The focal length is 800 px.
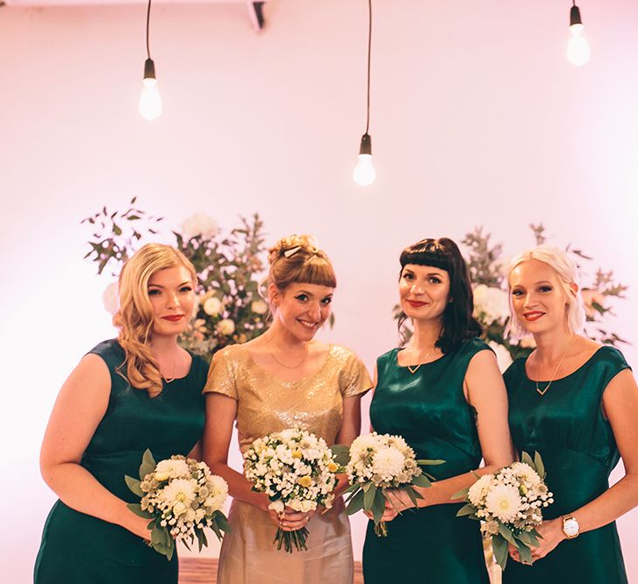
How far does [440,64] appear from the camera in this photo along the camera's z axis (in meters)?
5.77

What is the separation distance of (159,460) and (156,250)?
81 cm

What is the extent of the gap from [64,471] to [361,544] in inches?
126

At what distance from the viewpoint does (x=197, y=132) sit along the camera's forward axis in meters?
5.95

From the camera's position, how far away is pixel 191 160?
593 centimetres

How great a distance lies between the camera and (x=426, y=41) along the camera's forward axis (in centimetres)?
579

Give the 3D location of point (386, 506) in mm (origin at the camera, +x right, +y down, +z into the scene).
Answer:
(246, 782, 2902)

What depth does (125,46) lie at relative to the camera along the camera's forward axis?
6048mm

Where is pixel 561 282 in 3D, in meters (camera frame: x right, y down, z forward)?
(0.96, -0.04, 3.17)

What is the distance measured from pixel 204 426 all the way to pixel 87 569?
0.70 meters

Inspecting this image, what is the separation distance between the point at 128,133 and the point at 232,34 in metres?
1.07

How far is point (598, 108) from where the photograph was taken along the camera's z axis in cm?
561

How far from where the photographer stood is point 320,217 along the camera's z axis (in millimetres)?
5821

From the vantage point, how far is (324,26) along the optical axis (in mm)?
5892

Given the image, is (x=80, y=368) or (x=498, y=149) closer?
(x=80, y=368)

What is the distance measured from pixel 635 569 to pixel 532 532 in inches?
127

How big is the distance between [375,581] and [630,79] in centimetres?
407

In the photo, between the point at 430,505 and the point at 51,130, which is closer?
the point at 430,505

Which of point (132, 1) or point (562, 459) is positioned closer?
point (562, 459)

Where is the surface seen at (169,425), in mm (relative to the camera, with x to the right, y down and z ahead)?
(-563, 505, 3004)

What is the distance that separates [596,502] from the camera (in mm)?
2853
